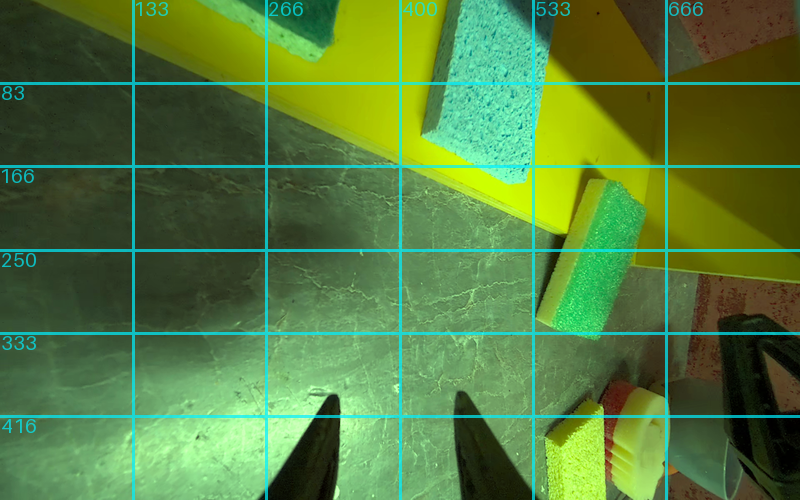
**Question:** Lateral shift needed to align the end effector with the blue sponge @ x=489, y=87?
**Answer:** Approximately 0.05 m to the right.

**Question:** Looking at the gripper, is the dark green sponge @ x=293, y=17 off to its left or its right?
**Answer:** I'm going with left.

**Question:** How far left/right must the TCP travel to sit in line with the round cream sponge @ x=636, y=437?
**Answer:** Should be 0.23 m to the right.

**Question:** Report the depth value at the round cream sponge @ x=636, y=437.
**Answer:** About 0.27 m.

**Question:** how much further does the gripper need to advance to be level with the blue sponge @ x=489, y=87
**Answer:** Close to 0.12 m.

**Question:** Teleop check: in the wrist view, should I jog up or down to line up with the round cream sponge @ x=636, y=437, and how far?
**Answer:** Roughly 0.19 m down.

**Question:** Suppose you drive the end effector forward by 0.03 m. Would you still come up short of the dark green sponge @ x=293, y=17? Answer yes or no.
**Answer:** yes

